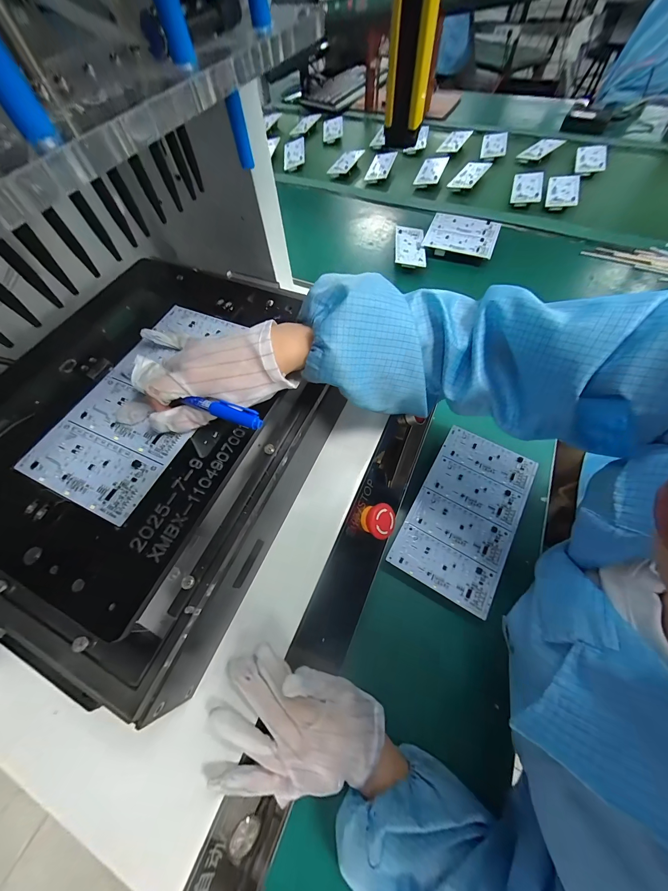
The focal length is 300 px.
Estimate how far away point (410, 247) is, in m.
0.565
